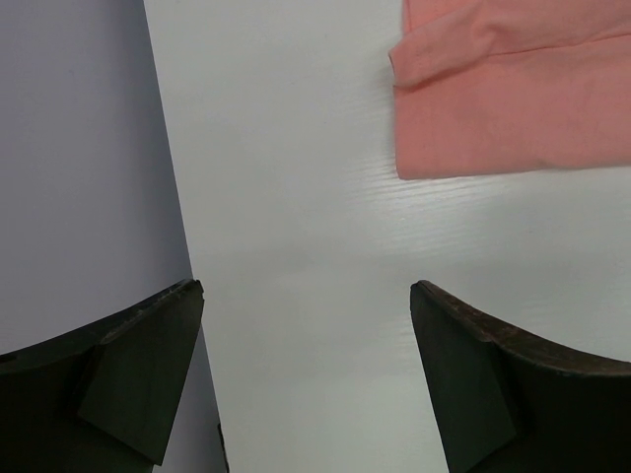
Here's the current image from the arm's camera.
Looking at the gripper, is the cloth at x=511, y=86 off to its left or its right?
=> right
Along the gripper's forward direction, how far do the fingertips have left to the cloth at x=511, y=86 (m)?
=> 0.147
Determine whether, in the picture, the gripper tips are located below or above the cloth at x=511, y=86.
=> below
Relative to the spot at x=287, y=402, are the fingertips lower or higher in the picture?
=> higher
